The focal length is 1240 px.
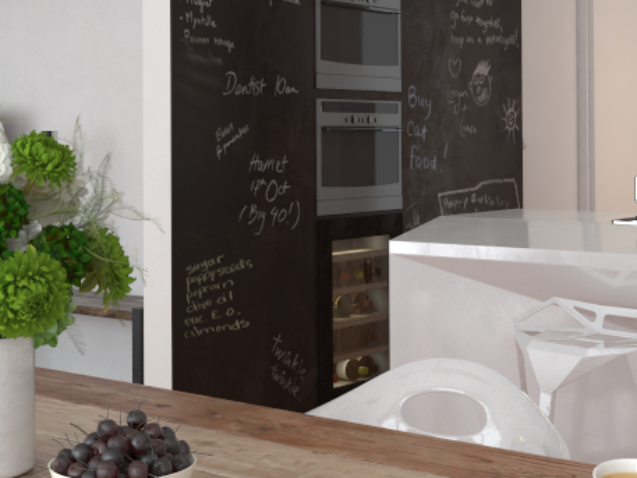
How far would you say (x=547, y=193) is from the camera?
21.6 feet

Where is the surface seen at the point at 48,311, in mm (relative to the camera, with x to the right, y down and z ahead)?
(-309, 82, 1420)

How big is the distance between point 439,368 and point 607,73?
4.86 meters

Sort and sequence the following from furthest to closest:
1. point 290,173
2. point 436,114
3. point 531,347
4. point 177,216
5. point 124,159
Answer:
1. point 436,114
2. point 124,159
3. point 290,173
4. point 177,216
5. point 531,347

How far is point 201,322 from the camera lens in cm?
440

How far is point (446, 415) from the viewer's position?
317 centimetres

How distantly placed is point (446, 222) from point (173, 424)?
6.16ft

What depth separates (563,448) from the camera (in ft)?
7.10

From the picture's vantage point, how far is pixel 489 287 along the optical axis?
10.1 feet

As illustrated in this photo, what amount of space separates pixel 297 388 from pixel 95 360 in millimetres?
1020

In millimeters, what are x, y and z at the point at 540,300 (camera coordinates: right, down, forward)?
(536, 146, 3029)

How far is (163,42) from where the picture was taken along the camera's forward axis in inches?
167

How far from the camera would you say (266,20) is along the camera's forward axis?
460 centimetres

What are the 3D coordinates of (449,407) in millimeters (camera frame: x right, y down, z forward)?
(329, 420, 3166)

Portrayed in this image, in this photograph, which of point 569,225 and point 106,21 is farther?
point 106,21

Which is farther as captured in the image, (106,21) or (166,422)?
(106,21)

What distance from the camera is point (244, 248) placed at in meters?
4.57

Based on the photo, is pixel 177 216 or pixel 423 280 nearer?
pixel 423 280

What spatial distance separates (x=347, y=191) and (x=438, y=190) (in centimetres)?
69

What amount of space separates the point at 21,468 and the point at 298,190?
3342mm

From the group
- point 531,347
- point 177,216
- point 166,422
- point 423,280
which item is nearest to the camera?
point 166,422

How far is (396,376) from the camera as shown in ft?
7.97

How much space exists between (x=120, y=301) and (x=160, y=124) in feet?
3.27
